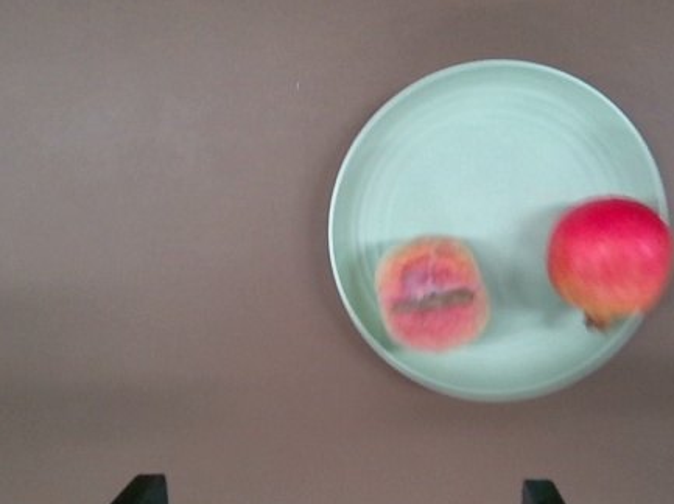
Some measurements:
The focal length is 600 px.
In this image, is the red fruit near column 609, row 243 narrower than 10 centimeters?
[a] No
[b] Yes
b
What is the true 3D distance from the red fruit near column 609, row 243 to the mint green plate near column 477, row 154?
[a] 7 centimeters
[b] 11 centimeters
b
